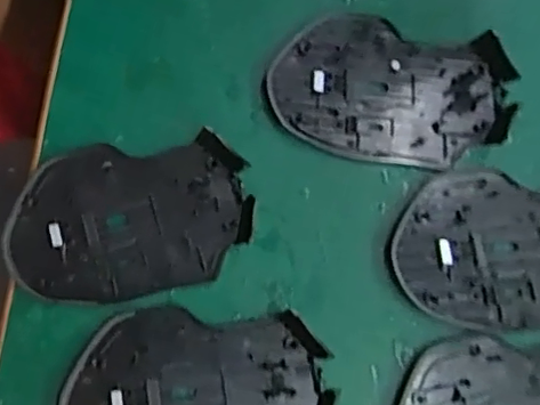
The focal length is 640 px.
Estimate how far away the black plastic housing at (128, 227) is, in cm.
30.0
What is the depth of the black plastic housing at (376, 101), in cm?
31.6
